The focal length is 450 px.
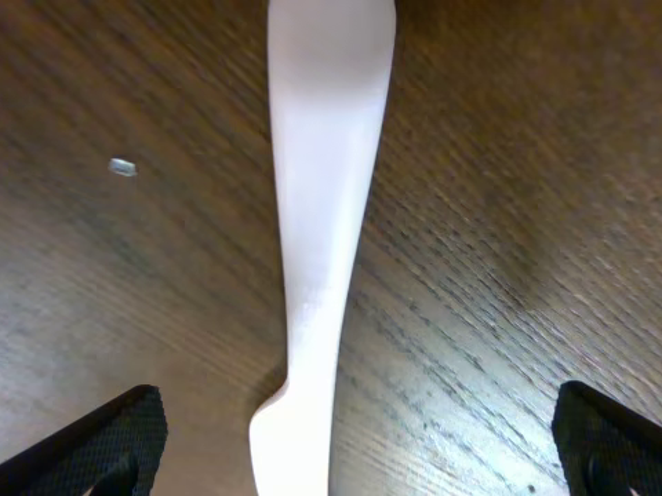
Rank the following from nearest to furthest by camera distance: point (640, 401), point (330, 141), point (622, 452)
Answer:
point (622, 452) → point (330, 141) → point (640, 401)

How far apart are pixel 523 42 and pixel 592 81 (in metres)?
0.015

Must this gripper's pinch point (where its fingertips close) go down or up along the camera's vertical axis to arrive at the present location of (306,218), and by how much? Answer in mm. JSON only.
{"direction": "up", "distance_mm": 40}

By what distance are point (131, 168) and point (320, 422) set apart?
0.079 metres

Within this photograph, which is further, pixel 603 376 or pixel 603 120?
pixel 603 376

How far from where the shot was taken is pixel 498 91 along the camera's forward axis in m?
0.083

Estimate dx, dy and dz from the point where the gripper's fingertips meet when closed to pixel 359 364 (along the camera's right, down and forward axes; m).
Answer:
(0.001, -0.004, 0.019)

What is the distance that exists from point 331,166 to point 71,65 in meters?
0.054

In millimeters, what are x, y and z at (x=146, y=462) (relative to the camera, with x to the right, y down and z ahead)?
(-36, 42, 91)

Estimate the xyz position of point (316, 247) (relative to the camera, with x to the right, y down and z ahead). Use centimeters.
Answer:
(-0.3, 0.0, 9.9)

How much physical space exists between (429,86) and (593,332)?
7.0 centimetres

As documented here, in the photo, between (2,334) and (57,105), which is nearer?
(57,105)

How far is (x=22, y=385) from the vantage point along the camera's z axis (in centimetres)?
13.0

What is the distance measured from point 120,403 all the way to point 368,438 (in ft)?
0.223

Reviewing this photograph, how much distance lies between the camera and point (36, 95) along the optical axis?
3.70 inches

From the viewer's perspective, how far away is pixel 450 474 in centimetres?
12.7

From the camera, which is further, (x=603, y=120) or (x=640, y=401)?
(x=640, y=401)

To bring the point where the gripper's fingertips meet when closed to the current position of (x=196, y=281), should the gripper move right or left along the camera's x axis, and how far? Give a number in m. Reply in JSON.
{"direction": "left", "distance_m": 0.038}

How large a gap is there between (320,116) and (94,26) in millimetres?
45

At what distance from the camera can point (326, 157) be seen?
9.0 cm

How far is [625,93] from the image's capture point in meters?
0.080

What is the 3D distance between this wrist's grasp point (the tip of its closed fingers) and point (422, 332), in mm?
25

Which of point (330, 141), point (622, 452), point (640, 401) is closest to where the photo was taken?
point (622, 452)

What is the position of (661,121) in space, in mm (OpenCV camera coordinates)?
(63, -24, 81)

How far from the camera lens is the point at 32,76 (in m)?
0.092

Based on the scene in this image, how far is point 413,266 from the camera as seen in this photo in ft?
0.329

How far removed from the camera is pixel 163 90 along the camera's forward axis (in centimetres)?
9.0
